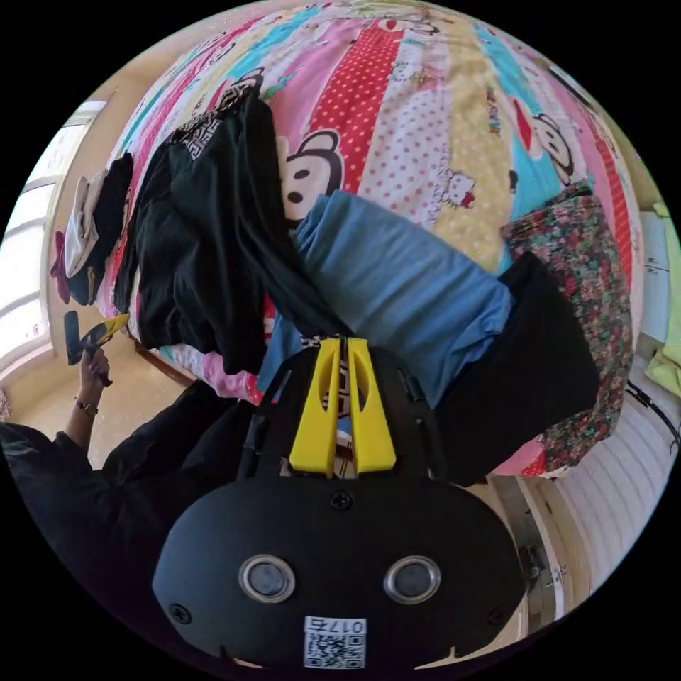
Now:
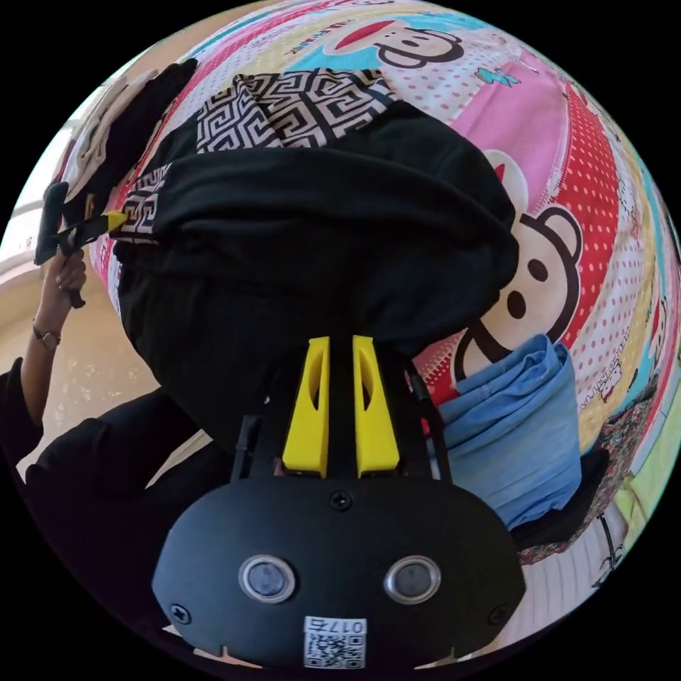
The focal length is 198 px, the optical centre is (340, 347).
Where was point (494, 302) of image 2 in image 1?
[282, 206]
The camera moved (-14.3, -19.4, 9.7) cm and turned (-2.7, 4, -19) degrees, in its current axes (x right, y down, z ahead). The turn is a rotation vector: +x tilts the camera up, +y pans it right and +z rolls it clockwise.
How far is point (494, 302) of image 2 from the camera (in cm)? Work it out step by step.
In image 1: (282, 206)
Lens distortion: too large to triangulate
Estimated depth: about 12.1 cm
